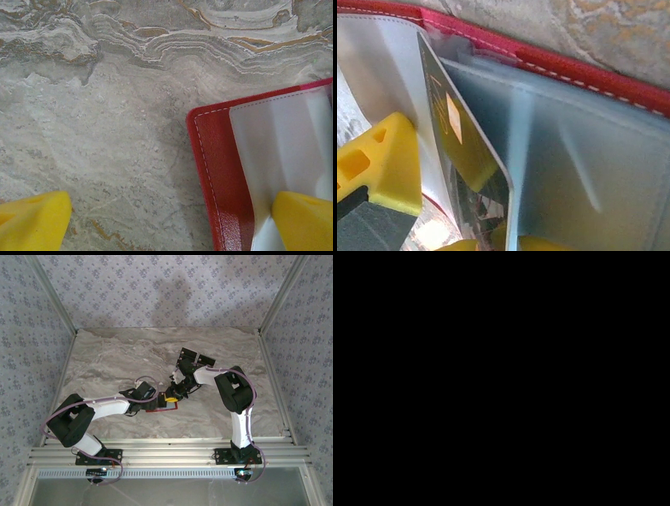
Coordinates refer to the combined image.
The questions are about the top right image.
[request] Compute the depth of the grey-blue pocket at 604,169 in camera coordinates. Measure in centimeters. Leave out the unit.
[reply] 6.5
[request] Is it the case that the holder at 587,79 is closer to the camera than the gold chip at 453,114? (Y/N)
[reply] Y.
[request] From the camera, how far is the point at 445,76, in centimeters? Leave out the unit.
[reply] 8.3
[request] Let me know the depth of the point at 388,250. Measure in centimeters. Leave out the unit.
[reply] 13.5
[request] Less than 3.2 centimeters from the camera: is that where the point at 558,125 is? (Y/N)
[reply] N.
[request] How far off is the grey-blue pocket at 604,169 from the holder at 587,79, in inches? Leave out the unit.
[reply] 0.7
